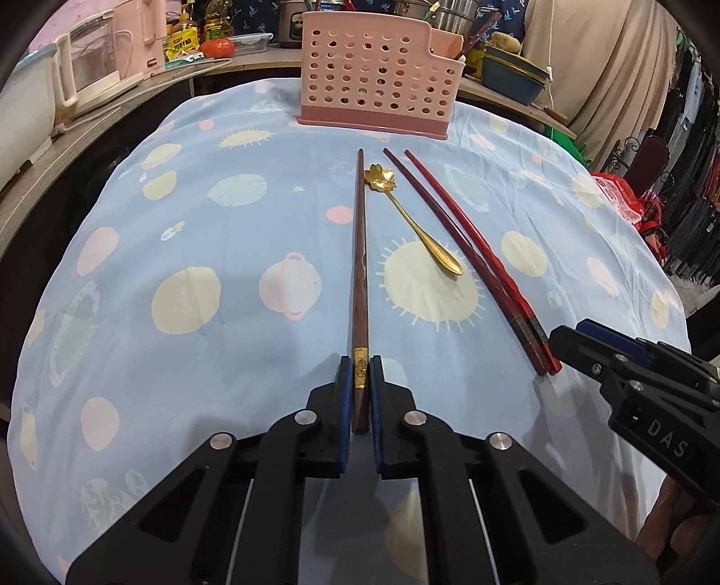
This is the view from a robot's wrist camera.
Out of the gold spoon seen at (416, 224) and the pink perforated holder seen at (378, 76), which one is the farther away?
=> The pink perforated holder
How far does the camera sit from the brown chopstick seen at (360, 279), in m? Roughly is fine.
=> Approx. 0.16 meters
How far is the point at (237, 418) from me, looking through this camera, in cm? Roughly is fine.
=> Approx. 10 centimeters
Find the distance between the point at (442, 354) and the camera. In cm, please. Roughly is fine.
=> Approx. 14 centimeters
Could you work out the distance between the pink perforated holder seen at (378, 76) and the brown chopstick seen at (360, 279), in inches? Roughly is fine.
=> Approx. 10 inches
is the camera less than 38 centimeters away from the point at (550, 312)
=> Yes
